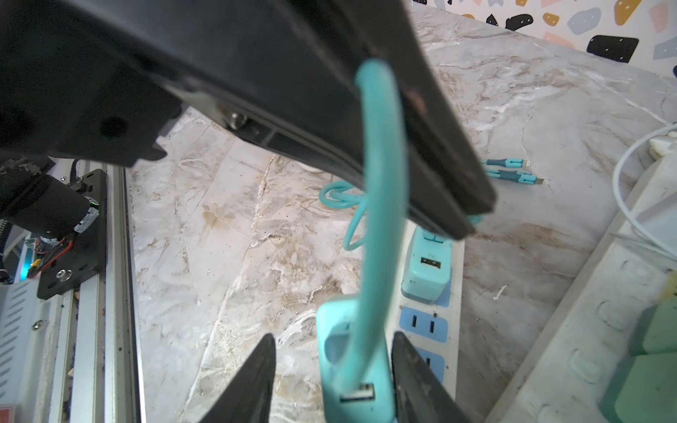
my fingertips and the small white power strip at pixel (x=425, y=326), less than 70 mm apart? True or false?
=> False
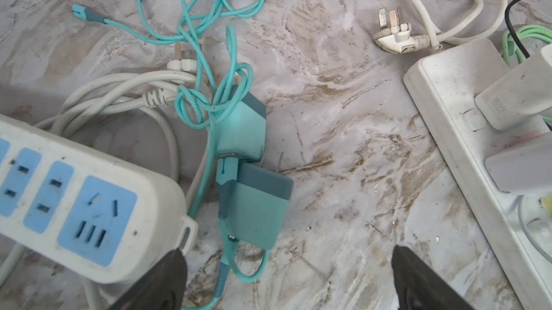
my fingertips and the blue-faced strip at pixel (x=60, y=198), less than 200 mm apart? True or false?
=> True
